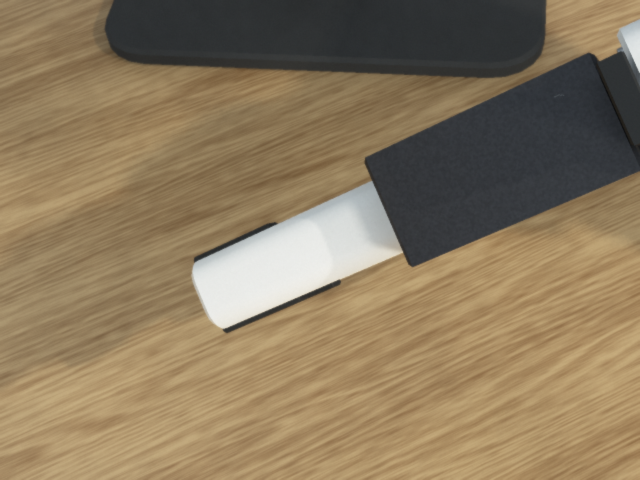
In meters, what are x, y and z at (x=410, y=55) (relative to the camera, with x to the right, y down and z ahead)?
(0.043, -0.087, 0.487)

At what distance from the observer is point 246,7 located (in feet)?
1.70

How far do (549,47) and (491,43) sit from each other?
0.03m

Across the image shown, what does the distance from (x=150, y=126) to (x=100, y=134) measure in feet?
0.08

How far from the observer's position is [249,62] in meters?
0.50

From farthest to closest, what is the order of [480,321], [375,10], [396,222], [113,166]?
[375,10] → [113,166] → [480,321] → [396,222]

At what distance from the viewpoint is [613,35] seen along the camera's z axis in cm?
49.8

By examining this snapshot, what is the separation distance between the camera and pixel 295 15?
0.51m

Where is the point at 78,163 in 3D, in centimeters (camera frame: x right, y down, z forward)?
(-11.2, -3.5, 47.7)

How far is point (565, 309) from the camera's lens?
0.41 m

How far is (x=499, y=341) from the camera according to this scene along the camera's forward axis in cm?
40.0

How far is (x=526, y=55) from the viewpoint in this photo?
48.2cm

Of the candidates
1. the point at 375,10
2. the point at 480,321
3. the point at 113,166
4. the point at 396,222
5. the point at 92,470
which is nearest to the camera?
the point at 396,222

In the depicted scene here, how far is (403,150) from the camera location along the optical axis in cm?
24.9

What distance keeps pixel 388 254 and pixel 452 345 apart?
0.468 ft

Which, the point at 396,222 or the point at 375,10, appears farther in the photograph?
the point at 375,10

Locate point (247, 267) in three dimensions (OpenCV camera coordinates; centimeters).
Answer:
(-1.9, 0.7, 27.7)

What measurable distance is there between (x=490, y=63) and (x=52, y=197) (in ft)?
0.69

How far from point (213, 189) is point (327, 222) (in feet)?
0.65

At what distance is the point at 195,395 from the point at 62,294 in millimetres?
79

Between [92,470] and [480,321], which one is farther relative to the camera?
[480,321]

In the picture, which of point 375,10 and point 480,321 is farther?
point 375,10

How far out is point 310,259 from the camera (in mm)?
271
